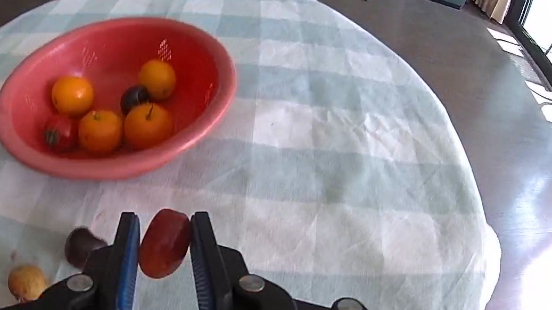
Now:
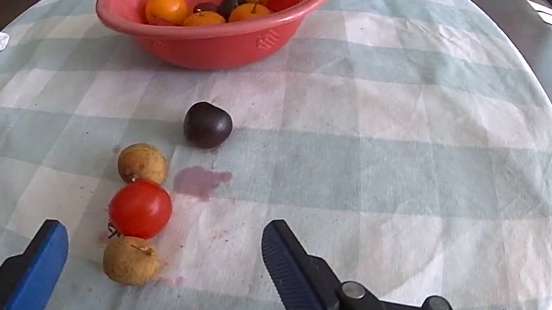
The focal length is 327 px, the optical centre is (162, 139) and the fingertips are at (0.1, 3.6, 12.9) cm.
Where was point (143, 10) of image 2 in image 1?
[49, 94]
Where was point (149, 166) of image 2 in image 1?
[31, 291]
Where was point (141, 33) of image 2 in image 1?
[25, 160]
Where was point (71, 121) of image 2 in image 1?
out of view
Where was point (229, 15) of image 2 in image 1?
[125, 117]
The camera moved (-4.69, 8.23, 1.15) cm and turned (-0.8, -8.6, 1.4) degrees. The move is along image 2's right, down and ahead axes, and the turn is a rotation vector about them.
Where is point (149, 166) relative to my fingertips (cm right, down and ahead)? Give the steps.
In image 1: (31, 291)
Lens distortion: too large to triangulate
Depth ≈ 18.3 cm
Right of the camera = (x - centre x) · depth / focal length = (149 - 162) · 18.3 / 327 = -0.7 cm
Down from the camera = (y - centre y) · depth / focal length = (166 - 139) · 18.3 / 327 = 1.5 cm
From the fingertips = (right, down, depth) - fingertips = (-0.7, 1.5, 18.3) - (0.1, 3.6, 12.9) = (-0.8, -2.1, 5.4) cm
Between the fingers? no
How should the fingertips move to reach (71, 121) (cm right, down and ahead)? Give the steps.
In image 1: out of view, so can't triangulate
Depth ≈ 25.8 cm
Right of the camera ≈ -7.4 cm
Down from the camera ≈ -1.5 cm
From the fingertips = (right, down, depth) - fingertips = (-7.4, -1.5, 25.8) - (0.1, 3.6, 12.9) = (-7.5, -5.1, 12.9) cm
Between the fingers? no
